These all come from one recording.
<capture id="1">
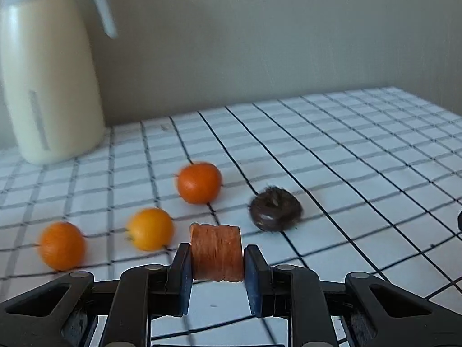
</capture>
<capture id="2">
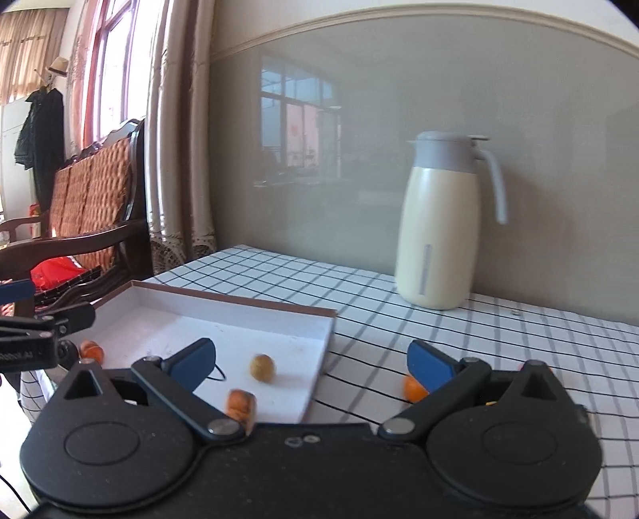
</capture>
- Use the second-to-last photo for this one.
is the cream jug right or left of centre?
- Left
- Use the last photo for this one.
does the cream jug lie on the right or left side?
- Right
